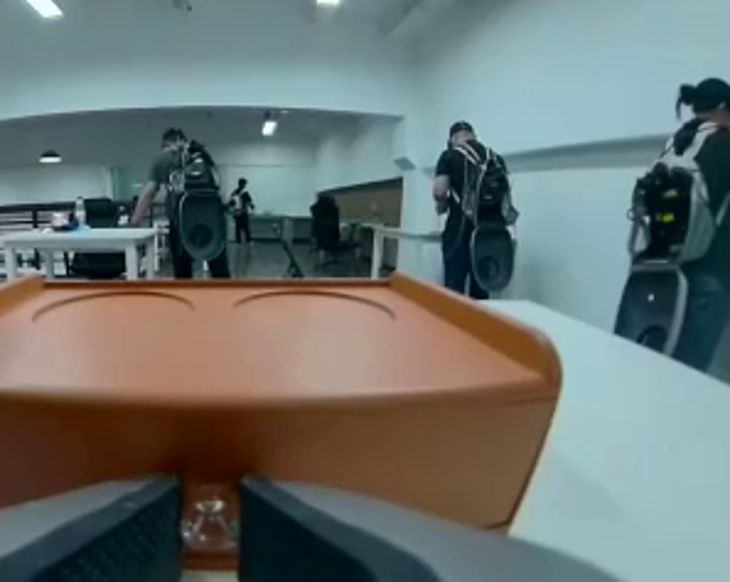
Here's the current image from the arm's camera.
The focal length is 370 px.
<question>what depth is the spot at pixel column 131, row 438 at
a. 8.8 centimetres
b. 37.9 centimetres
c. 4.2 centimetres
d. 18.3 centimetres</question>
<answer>a. 8.8 centimetres</answer>
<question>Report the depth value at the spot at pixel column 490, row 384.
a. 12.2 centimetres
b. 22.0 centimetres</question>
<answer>a. 12.2 centimetres</answer>
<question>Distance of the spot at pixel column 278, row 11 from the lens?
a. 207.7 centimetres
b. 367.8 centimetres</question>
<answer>b. 367.8 centimetres</answer>
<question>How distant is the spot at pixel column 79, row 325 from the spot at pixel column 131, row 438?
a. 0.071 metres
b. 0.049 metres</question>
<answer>a. 0.071 metres</answer>
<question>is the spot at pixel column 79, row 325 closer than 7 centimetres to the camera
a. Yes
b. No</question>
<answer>b. No</answer>
